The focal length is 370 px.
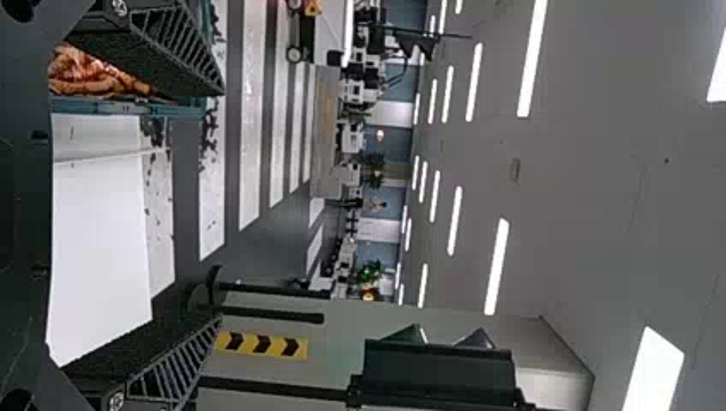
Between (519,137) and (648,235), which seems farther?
(519,137)

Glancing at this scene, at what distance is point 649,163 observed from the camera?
212.6 cm

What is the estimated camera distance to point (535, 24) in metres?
3.866

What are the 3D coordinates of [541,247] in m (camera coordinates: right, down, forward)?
(1.607, 0.394, 3.327)

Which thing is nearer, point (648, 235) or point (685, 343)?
point (685, 343)

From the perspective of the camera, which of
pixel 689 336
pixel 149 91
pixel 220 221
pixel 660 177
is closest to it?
pixel 149 91

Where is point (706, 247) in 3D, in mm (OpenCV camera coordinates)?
(1604, 205, 1721)

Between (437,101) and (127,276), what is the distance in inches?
393.07

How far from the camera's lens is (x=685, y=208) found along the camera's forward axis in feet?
6.079

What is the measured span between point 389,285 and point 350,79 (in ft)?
24.125

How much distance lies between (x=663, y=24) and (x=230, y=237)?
3277mm

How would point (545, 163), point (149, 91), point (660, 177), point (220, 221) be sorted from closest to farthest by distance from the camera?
point (149, 91), point (660, 177), point (220, 221), point (545, 163)

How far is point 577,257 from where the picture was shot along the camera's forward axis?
9.037ft

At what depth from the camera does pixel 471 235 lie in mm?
5542

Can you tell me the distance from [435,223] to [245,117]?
6.003 m

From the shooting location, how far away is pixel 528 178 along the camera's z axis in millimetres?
3772

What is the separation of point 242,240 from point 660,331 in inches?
120.50

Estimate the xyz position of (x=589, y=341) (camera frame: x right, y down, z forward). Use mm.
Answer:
(1549, 944, 2516)

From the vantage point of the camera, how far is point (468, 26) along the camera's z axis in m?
7.001

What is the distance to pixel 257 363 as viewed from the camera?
2.523m

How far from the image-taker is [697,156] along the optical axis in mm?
1814

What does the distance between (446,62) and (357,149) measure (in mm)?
3060

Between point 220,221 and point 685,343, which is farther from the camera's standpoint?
point 220,221
